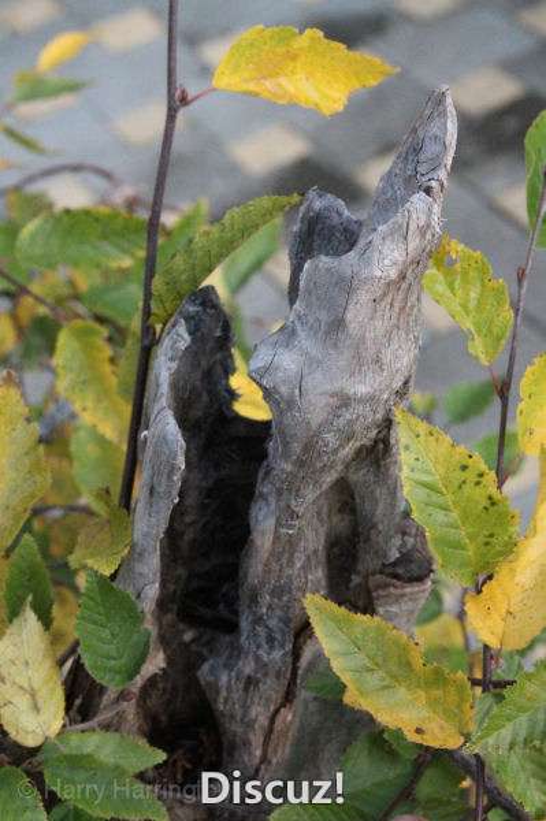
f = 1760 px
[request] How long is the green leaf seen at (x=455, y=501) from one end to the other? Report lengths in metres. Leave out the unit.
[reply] 0.071
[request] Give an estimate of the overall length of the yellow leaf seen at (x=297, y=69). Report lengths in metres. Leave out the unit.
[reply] 0.070
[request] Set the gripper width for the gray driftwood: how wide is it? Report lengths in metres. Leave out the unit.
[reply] 0.119
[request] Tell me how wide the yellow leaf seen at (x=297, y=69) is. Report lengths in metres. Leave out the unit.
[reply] 0.030
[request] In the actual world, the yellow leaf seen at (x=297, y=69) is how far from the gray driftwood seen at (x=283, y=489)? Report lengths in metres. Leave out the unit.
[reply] 0.169
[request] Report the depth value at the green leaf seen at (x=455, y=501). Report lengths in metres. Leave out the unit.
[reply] 0.668
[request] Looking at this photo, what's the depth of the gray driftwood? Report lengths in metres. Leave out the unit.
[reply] 0.705
